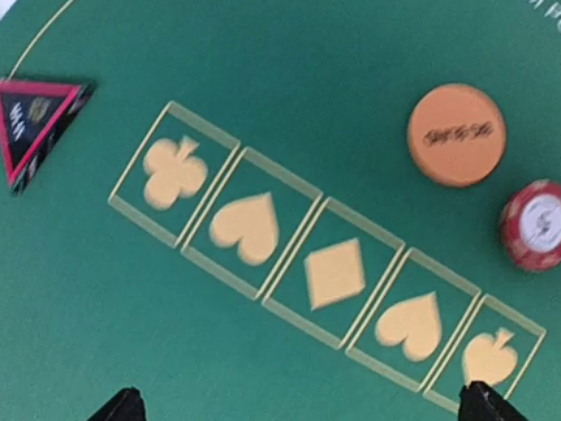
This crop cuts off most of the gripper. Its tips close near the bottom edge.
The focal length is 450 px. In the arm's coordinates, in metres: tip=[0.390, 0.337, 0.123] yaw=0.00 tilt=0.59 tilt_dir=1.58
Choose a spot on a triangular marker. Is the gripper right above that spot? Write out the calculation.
Triangular marker: pixel (33, 110)
Where the gripper would land: (302, 333)
Offset right in the picture ≈ -0.140 m
Offset up in the picture ≈ 0.108 m
Picture right, in the arm's axes = (cos(yaw), sin(yaw)) = (cos(0.00), sin(0.00)) = (1.000, 0.000)
Picture up, in the arm's axes = (-sin(yaw), cos(yaw)) = (0.000, 1.000)
Move = offset right · picture right + offset up · picture up = -0.140 · (1.000, 0.000) + 0.108 · (0.000, 1.000) = (-0.140, 0.108) m
Target = tip + move = (0.390, 0.337) + (-0.140, 0.108) = (0.250, 0.445) m
Length of the move = √((-0.140)² + 0.108²) = 0.177 m
Lined up (within 0.02 m)? 0.177 ≥ 0.02, so no
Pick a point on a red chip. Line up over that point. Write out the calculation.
Red chip: pixel (539, 220)
Where the gripper would land: (302, 333)
Offset right in the picture ≈ 0.114 m
Offset up in the picture ≈ 0.049 m
Picture right, in the arm's axes = (cos(yaw), sin(yaw)) = (cos(0.00), sin(0.00)) = (1.000, 0.000)
Picture up, in the arm's axes = (-sin(yaw), cos(yaw)) = (0.000, 1.000)
Move = offset right · picture right + offset up · picture up = 0.114 · (1.000, 0.000) + 0.049 · (0.000, 1.000) = (0.114, 0.049) m
Target = tip + move = (0.390, 0.337) + (0.114, 0.049) = (0.504, 0.386) m
Length of the move = √(0.114² + 0.049²) = 0.124 m
Lined up already (within 0.02 m)? 0.124 ≥ 0.02, so no
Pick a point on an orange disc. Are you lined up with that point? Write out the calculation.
Orange disc: pixel (456, 127)
Where the gripper would land: (302, 333)
Offset right in the picture ≈ 0.076 m
Offset up in the picture ≈ 0.096 m
Picture right, in the arm's axes = (cos(yaw), sin(yaw)) = (cos(0.00), sin(0.00)) = (1.000, 0.000)
Picture up, in the arm's axes = (-sin(yaw), cos(yaw)) = (0.000, 1.000)
Move = offset right · picture right + offset up · picture up = 0.076 · (1.000, 0.000) + 0.096 · (0.000, 1.000) = (0.076, 0.096) m
Target = tip + move = (0.390, 0.337) + (0.076, 0.096) = (0.466, 0.433) m
Length of the move = √(0.076² + 0.096²) = 0.122 m
Lined up (within 0.02 m)? 0.122 ≥ 0.02, so no
